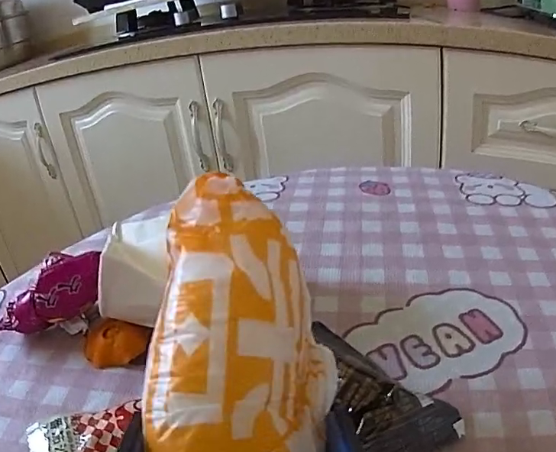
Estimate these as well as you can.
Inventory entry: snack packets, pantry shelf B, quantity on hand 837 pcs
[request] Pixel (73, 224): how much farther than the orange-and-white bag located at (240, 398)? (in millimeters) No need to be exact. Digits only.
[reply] 975
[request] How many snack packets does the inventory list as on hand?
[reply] 837 pcs
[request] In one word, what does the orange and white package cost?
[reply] Unknown
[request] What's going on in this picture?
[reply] An orange and white package is held up close to the camera above a pink and white checked table with other wrapped items on it, in front of cream kitchen cabinets.
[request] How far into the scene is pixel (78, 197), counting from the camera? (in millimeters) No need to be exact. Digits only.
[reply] 1023
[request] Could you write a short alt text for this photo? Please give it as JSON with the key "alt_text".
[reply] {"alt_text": "Several packages on a checked tablecloth in a kitchen with cream cabinets"}
